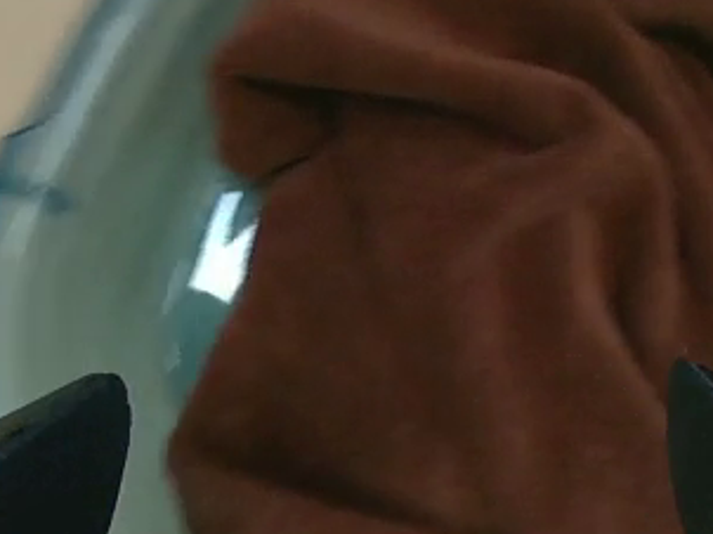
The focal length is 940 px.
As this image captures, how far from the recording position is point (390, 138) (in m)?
0.235

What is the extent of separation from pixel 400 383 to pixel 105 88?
0.100 metres

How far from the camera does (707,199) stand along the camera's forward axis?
22.7 centimetres

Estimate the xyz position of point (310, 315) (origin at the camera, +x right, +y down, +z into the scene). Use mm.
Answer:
(-12, 12, 243)

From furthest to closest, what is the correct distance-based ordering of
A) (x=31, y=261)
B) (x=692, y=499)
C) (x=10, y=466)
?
(x=31, y=261) > (x=692, y=499) > (x=10, y=466)

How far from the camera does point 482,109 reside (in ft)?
0.733

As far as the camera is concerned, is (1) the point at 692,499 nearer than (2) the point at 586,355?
Yes

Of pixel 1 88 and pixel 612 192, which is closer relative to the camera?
pixel 612 192

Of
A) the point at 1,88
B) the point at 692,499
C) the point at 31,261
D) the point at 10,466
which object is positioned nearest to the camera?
the point at 10,466

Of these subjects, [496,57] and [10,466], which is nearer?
[10,466]

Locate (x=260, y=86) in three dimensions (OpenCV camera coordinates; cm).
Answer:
(-2.4, -4.5, 23.7)

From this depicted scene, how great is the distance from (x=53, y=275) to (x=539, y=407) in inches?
4.58

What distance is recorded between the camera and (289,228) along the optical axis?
0.246m

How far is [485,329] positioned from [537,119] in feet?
0.168

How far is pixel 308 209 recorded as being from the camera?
0.804 ft

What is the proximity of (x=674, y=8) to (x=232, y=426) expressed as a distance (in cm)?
15.8

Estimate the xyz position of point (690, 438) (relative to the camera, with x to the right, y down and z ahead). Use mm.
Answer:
(49, 25, 137)

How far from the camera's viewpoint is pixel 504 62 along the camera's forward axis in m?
0.224

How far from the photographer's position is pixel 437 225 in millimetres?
228

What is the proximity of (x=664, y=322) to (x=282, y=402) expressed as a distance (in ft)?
0.317

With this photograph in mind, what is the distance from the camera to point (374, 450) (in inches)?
9.18

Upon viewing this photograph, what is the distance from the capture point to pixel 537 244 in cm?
21.9
